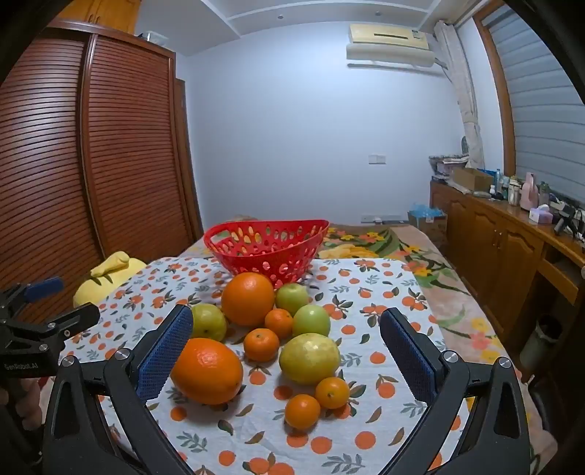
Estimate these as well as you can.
Please verify whether the lens is less than 9.1 ft from the point at (215, 114). Yes.
What is the Euclidean distance between the point at (277, 63) and the point at (245, 187)? Answer in a sentence. That's roughly 4.6 ft.
How far does the camera sit from the point at (277, 63)? Tell me briefly. Roughly 5.8 ft from the viewpoint.
What depth would a depth sensor at the camera report for the point at (156, 238)? Tell me briefly. About 3.8 ft from the camera.
How far off is the point at (245, 187) from whoever took this picture? Answer in a sentence. The point at (245, 187) sits about 7.8 ft away.
